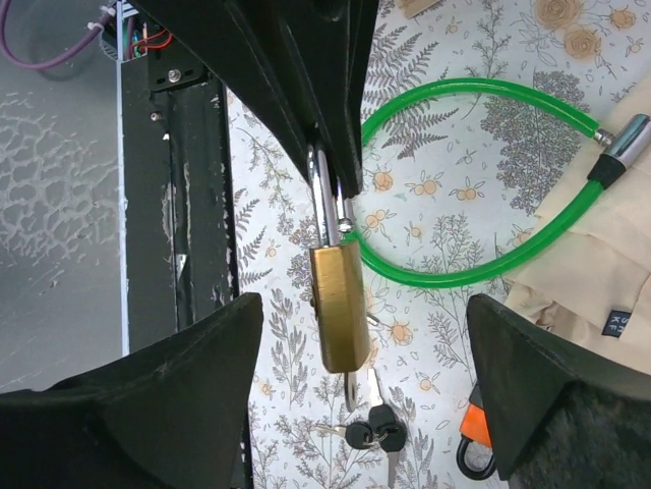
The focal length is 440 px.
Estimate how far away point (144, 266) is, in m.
0.454
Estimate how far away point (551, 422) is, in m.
0.082
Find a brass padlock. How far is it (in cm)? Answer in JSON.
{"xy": [337, 274], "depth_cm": 13.5}
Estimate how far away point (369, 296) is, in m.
0.397
